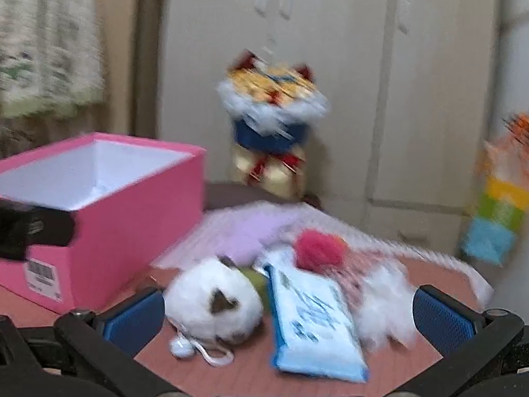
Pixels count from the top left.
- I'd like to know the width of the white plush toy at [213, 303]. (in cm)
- Somewhere near 7.3 cm.
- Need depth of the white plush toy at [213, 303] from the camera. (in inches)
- Estimated at 11.0 in.
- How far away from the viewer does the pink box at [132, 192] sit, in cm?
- Maybe 35.6 cm.
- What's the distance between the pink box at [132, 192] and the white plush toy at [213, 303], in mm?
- Just about 148 mm.
